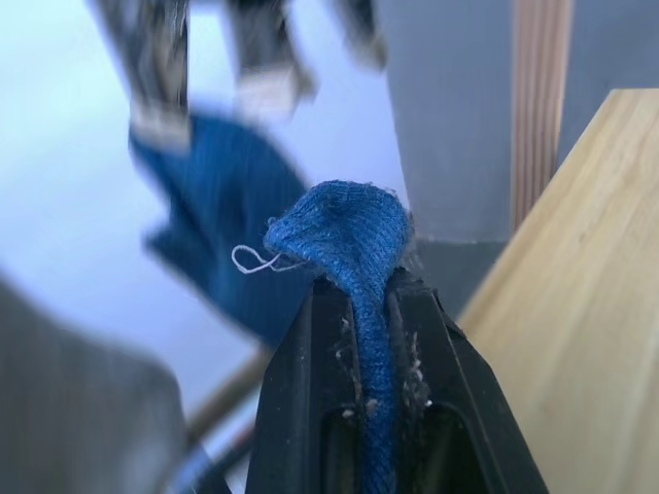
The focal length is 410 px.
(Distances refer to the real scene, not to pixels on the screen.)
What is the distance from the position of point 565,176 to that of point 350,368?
1.196ft

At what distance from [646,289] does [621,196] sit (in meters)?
0.09

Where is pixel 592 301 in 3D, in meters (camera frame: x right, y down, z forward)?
(0.171, 0.035, 0.258)

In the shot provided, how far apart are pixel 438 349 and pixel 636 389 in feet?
0.74

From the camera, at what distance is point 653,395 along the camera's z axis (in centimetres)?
21.8

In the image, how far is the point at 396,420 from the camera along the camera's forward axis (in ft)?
0.21

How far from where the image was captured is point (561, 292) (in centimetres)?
26.5

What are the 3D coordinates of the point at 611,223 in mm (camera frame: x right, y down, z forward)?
(210, -16, 295)

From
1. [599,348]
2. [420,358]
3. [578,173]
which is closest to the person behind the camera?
[420,358]

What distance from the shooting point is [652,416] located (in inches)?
8.36

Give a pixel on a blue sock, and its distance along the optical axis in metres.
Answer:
[350,232], 0.091 metres

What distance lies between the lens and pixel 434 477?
0.06 m

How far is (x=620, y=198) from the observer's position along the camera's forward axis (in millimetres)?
309

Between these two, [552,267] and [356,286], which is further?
[552,267]

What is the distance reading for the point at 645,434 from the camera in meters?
0.21

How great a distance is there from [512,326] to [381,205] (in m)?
0.20

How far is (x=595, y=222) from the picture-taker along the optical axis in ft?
0.99

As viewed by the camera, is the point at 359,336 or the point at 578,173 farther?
the point at 578,173
